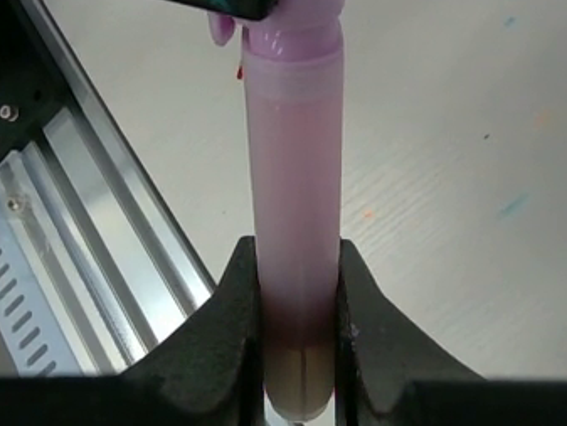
Measured from the camera, the surface at (293, 122) is 3.5in away.
Relative to the camera, the marker at pixel (290, 147) sits at a depth of 3.6in.
Looking through the camera, the surface at (266, 26) is about 3.2in away.
From the viewpoint of this photo, the surface at (355, 174) is 11.9in away.
